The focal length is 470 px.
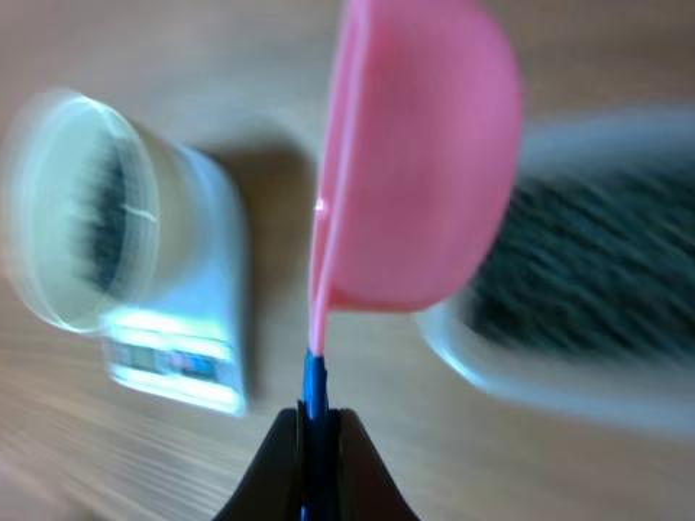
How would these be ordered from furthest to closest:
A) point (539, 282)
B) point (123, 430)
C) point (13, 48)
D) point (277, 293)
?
point (13, 48) → point (123, 430) → point (277, 293) → point (539, 282)

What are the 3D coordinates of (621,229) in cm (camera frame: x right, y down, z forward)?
(12.9, -1.5, 22.8)

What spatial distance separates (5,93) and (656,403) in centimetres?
72.6

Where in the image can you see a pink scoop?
(419, 159)

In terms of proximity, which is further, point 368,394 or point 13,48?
point 13,48

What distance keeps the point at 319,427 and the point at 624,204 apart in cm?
20.7

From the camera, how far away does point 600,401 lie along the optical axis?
0.260m

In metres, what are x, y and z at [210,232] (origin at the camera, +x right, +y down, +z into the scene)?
(-0.104, -0.021, 0.350)

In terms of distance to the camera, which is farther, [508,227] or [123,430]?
[123,430]

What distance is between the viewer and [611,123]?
25.2 centimetres

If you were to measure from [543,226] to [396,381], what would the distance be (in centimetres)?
14.1

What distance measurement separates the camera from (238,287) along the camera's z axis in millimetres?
364

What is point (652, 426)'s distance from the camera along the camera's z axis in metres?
0.250

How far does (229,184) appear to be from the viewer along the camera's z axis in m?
0.371

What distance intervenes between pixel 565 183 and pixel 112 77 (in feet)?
1.415

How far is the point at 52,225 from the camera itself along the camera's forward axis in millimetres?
382

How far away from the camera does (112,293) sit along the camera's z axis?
0.378 m

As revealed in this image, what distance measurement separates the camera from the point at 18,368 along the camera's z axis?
56.8 cm
